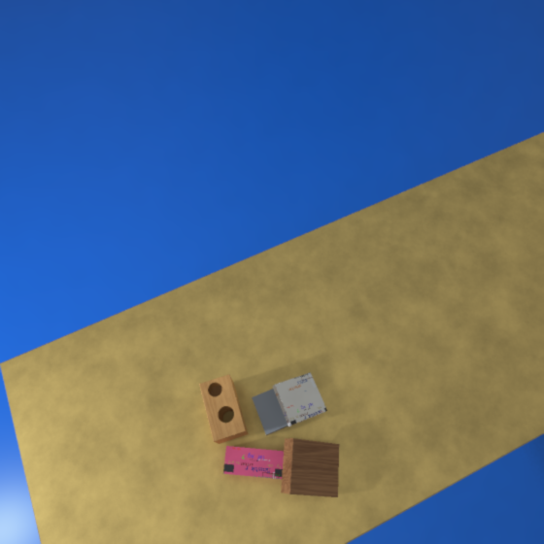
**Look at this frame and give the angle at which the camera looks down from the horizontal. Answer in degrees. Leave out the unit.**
66

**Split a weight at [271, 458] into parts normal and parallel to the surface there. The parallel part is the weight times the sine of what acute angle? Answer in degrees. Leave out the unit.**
0

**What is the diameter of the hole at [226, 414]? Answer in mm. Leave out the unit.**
26

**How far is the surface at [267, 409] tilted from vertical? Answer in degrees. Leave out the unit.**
90

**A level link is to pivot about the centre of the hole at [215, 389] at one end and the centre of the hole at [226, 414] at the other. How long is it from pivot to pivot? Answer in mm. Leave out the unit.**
43

